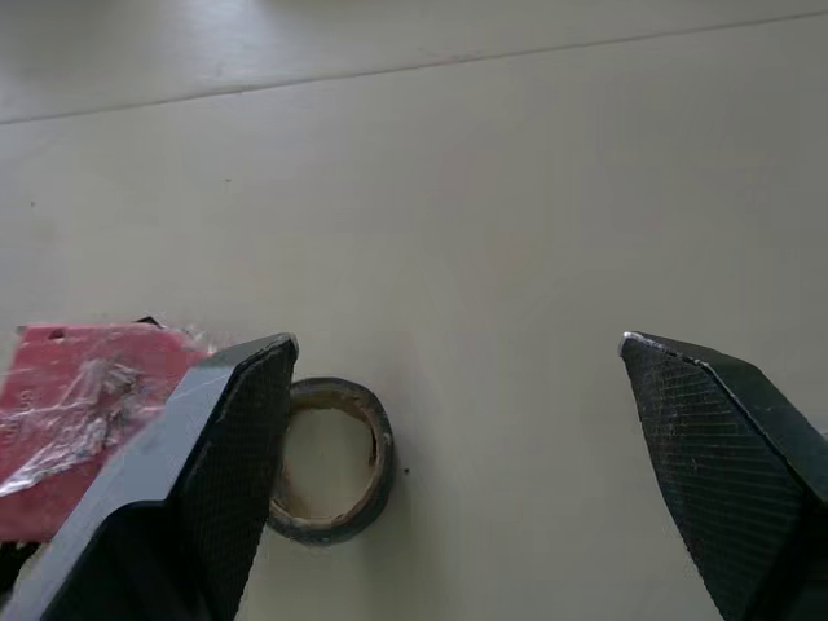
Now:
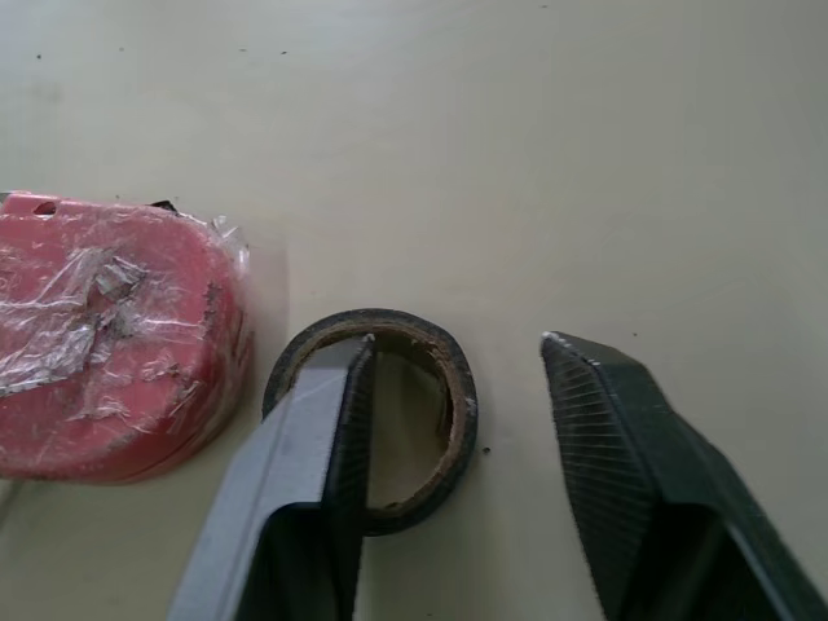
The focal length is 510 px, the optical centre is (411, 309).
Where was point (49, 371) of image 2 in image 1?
[76, 455]
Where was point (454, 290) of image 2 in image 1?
[375, 355]
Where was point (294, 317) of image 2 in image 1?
hidden
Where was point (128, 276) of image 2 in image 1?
[128, 377]
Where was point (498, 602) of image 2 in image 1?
[424, 579]
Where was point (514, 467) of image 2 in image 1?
[428, 481]
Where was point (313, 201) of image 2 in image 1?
[263, 299]
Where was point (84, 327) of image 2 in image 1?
[98, 420]
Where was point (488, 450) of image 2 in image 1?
[407, 471]
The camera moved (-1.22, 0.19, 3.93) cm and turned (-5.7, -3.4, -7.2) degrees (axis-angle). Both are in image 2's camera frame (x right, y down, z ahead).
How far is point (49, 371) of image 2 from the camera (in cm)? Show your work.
Same point in image 1: (76, 455)
Lens distortion: small
Corrected for the turn = (76, 455) rotated by (5.7, 3.4, 7.2) degrees = (112, 359)
Disparity in x = 112 − 49 = 63 px
Pixels from centre = 112 − 411 = -299 px
Depth = (focal length × move right − pixels from centre × move ahead) / disparity = (510 × (-1.22) − (-299) × 3.93) / 63 = (-622.2 − (-1175.07)) / 63 = 552.87 / 63 = 8.8 cm
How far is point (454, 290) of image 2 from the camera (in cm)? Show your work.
Same point in image 1: (375, 355)
Lens distortion: small
Corrected for the turn = (375, 355) rotated by (5.7, 3.4, 7.2) degrees = (403, 301)
Disparity in x = 403 − 454 = -51 px
Pixels from centre = 403 − 411 = -8 px
Depth = (focal length × move right − pixels from centre × move ahead) / disparity = (510 × (-1.22) − (-8) × 3.93) / (-51) = (-622.2 − (-31.44)) / (-51) = -590.76 / (-51) = 11.6 cm
